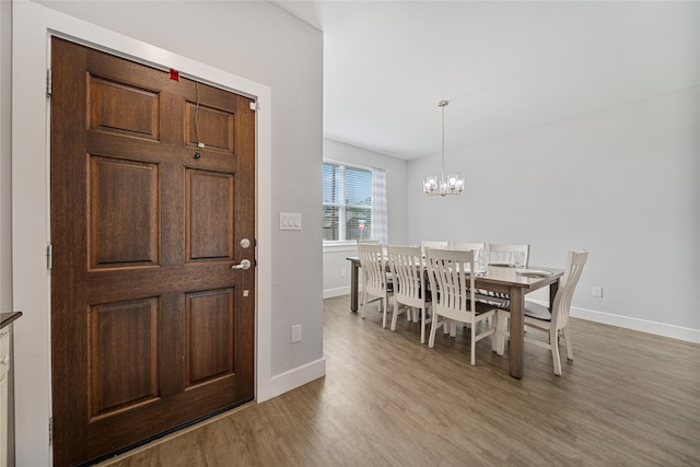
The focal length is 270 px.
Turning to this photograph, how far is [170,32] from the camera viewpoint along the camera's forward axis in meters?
1.46

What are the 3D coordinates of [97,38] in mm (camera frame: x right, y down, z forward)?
(-1159, -895, 1241)

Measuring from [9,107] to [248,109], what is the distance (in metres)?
1.01

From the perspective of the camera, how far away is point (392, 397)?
1.84 metres

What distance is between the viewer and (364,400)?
70.9 inches

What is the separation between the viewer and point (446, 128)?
405 centimetres

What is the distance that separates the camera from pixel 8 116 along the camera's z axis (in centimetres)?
109

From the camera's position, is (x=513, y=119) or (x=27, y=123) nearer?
(x=27, y=123)

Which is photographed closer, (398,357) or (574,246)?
(398,357)

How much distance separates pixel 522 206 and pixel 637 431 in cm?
320

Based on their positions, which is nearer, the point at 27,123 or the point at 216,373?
the point at 27,123

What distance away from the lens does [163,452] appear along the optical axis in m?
1.37

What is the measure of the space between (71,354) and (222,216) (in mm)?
914

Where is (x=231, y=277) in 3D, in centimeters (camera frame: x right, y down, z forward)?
(-74, 27, 168)

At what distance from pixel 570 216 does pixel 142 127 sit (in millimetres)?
4649

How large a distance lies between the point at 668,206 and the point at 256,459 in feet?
14.7

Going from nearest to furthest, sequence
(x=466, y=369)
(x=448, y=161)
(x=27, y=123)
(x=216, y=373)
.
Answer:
1. (x=27, y=123)
2. (x=216, y=373)
3. (x=466, y=369)
4. (x=448, y=161)

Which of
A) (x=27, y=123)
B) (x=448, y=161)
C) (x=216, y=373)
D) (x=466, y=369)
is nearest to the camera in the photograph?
(x=27, y=123)

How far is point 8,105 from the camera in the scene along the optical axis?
109 centimetres

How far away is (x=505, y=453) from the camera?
54.2 inches

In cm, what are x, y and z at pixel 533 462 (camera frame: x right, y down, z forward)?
(90, 112, 132)

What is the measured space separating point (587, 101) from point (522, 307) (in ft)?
8.96

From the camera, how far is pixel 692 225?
2807 millimetres
